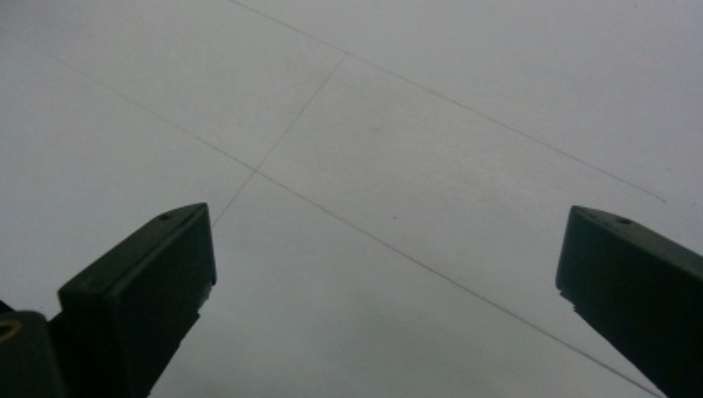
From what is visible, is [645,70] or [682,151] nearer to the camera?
[682,151]

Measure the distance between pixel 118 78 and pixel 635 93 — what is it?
30.2 cm

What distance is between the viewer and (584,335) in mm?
159

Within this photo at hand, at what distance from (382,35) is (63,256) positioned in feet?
0.680

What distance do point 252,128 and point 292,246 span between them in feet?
0.230

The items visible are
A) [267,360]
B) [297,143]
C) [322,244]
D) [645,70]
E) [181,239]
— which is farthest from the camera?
[645,70]

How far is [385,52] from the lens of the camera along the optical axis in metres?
0.218

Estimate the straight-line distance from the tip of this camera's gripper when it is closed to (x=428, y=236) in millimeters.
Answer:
70

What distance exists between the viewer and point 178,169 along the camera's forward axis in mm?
185

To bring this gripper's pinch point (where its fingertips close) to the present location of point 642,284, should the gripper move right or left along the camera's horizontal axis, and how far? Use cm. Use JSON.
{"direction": "right", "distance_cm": 5.1}

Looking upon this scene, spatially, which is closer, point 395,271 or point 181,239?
point 181,239

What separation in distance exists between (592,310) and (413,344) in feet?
0.277

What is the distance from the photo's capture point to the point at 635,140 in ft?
0.652

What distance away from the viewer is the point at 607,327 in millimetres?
82

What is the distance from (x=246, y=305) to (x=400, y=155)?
106 millimetres

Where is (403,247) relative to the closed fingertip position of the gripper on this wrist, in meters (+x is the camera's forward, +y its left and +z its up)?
(0.060, -0.016, -0.017)

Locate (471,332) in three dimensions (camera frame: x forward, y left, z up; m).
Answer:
(0.159, -0.053, -0.059)

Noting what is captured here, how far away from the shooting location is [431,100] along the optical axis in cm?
20.5

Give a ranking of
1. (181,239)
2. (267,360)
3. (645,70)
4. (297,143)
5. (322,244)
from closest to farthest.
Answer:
(181,239), (267,360), (322,244), (297,143), (645,70)

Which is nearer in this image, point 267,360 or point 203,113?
point 267,360

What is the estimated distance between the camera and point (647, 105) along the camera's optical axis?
20.8 centimetres

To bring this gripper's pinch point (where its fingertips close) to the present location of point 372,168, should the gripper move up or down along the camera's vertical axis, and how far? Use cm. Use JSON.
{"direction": "up", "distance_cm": 2.2}

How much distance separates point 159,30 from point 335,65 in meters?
0.112

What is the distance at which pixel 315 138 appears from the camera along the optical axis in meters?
0.194

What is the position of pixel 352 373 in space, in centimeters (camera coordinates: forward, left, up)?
(15.1, -0.1, -7.4)

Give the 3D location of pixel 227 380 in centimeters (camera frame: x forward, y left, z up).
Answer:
(14.9, 5.1, -7.6)

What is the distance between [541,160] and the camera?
19.3 centimetres
